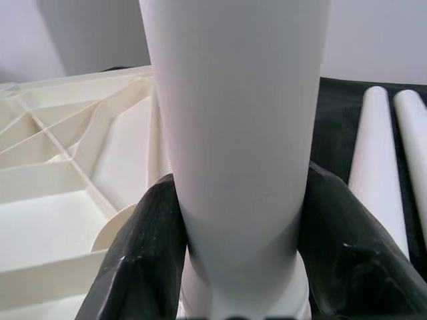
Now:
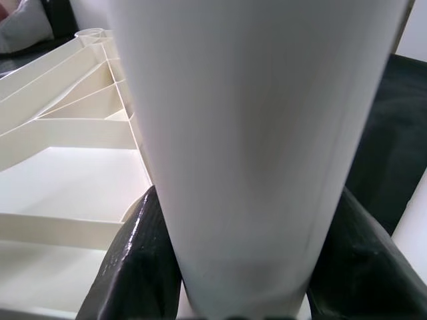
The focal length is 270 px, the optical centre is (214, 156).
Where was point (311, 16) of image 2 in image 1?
out of view
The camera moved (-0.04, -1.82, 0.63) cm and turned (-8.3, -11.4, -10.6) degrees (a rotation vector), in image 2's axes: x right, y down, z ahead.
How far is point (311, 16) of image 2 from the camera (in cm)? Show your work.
Same point in image 1: out of view, so can't triangulate
Depth ≈ 4.3 cm
